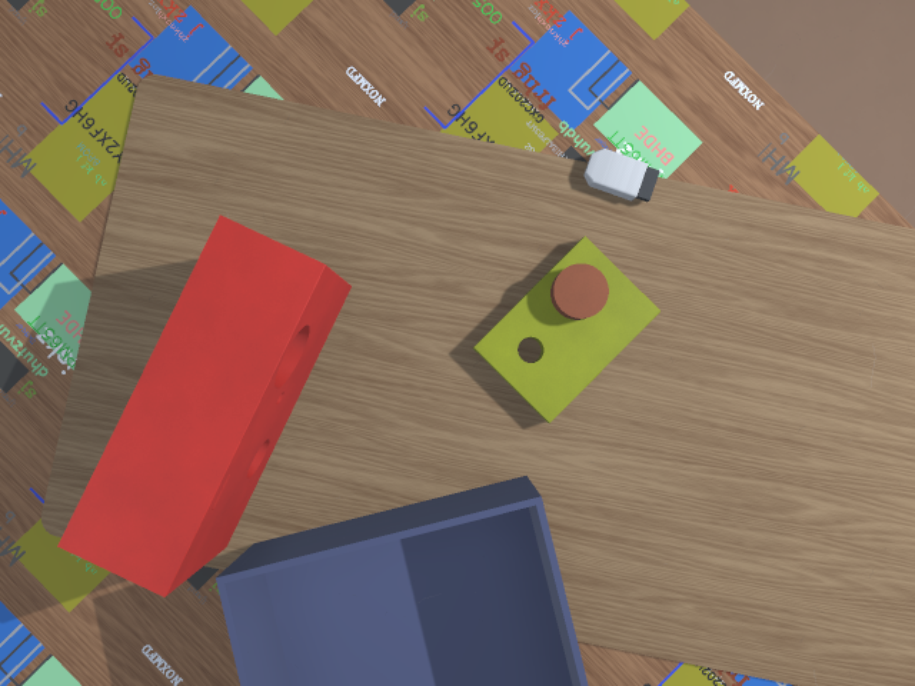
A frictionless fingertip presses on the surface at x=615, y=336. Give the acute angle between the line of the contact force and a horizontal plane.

About 90°.

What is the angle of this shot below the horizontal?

About 88°.

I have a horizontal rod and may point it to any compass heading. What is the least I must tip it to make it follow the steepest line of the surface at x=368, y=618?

About 0°.

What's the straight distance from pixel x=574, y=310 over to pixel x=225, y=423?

About 0.218 m.

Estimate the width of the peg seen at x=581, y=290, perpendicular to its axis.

About 0.035 m.

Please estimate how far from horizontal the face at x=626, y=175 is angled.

About 0°.

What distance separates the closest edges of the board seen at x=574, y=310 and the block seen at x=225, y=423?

About 0.091 m.

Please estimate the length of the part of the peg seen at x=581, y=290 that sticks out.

About 0.014 m.

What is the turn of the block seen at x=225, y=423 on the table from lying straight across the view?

About 65°.

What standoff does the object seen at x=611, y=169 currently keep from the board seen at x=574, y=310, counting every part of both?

About 0.036 m.

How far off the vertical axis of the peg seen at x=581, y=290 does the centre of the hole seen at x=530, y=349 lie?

About 0.048 m.

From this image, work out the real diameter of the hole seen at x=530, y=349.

About 0.017 m.

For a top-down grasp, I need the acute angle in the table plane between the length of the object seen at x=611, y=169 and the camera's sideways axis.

About 20°.

